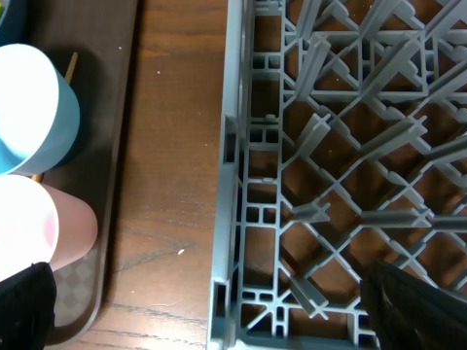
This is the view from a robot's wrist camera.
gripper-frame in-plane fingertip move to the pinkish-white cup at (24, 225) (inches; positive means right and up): (-6, -3)
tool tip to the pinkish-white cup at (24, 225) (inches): 9
